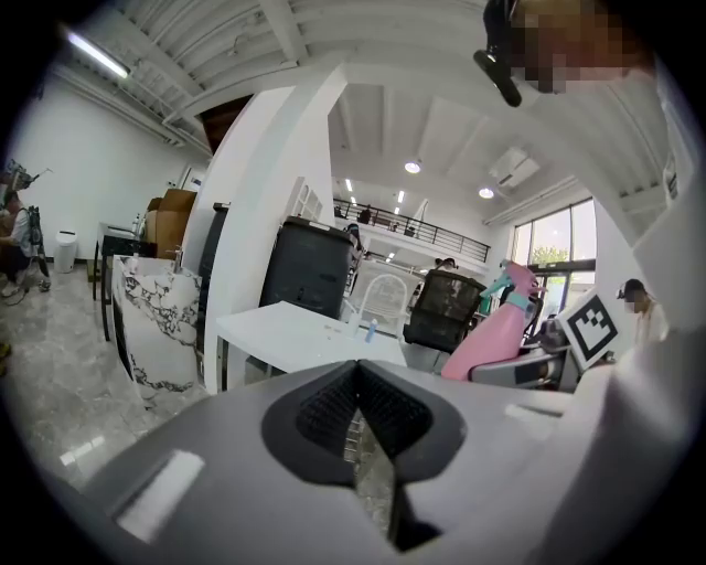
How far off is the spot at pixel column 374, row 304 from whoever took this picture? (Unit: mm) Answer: 1258 millimetres from the camera.
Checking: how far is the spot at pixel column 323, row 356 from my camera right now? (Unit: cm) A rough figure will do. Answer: Roughly 52 centimetres from the viewpoint.
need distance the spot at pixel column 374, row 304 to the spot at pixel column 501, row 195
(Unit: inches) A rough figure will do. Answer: Straight line: 263 inches.
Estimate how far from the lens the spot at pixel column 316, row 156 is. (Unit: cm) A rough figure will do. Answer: The spot at pixel column 316, row 156 sits about 244 centimetres away.
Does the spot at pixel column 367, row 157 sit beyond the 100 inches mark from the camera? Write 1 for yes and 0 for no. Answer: 1
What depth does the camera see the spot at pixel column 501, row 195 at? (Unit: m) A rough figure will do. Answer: Approximately 4.34 metres.
